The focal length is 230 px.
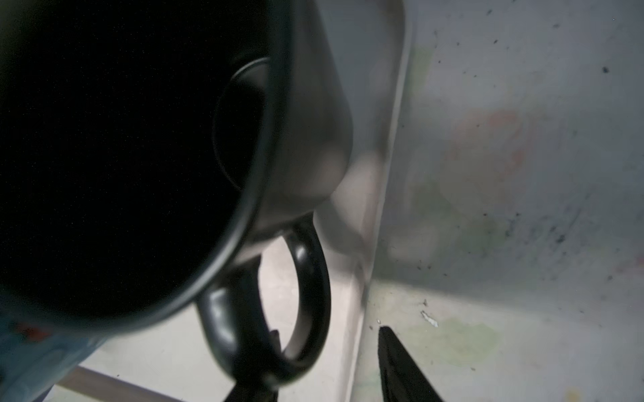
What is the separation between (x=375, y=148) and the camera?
0.12m

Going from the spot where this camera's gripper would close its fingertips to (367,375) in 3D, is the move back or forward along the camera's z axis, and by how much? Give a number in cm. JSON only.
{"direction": "back", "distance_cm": 2.1}

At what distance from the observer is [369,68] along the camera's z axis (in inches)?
4.43

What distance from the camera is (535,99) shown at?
0.340 feet

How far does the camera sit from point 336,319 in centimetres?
13.6

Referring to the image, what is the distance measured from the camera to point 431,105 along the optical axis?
11.1 cm

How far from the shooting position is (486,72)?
0.345ft

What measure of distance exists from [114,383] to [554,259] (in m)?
0.31

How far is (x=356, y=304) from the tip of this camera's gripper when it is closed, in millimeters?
41

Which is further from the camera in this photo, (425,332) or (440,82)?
(425,332)

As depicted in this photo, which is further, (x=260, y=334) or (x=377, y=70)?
(x=377, y=70)

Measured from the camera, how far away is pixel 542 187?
0.357ft

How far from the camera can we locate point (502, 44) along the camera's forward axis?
0.336 ft

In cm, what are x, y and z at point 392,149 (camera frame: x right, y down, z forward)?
(3.5, -2.9, 11.7)

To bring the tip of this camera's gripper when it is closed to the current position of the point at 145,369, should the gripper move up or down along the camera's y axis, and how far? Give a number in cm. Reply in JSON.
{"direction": "down", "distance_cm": 6.3}

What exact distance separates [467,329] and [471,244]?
46 millimetres

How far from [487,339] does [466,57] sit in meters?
0.14

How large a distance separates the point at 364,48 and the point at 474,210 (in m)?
0.09

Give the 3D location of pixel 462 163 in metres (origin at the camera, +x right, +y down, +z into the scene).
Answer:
(0.069, -0.021, 0.113)

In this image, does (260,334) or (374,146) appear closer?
(260,334)

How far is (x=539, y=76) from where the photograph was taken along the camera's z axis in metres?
0.10

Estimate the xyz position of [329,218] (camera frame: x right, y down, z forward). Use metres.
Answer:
(0.003, 0.005, 0.127)

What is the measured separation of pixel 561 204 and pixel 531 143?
32mm

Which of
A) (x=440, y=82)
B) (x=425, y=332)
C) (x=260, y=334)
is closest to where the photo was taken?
(x=260, y=334)

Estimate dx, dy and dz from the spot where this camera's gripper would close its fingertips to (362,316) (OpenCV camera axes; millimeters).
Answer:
(22, 9, 38)

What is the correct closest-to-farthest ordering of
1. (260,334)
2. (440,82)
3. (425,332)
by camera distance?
(260,334), (440,82), (425,332)

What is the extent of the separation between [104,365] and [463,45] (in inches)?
12.26
